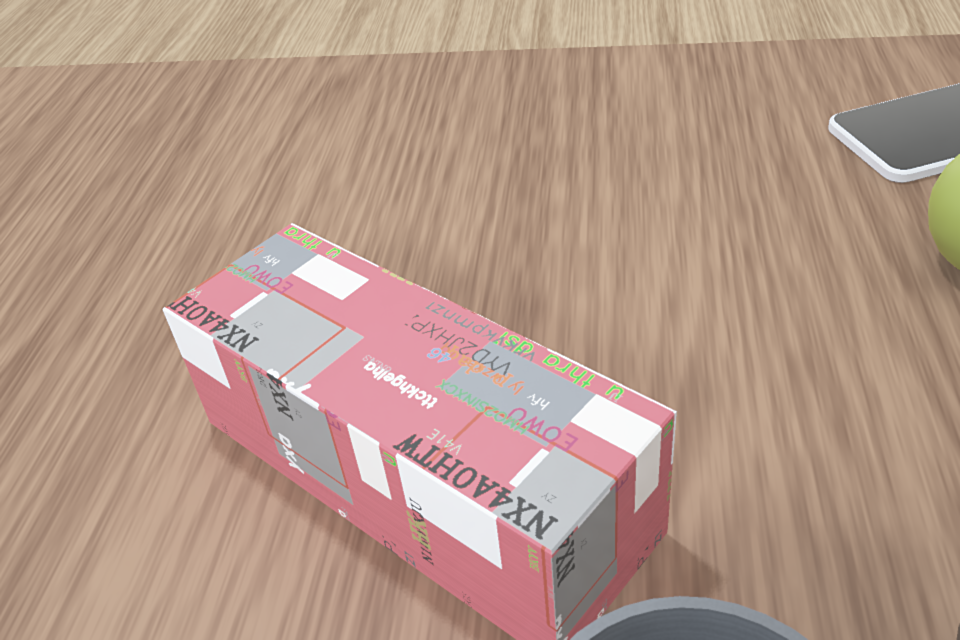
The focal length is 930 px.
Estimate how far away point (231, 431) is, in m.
0.41
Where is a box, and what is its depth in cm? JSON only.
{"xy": [434, 430], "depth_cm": 31.7}
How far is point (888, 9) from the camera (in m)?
2.19
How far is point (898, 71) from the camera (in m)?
0.61
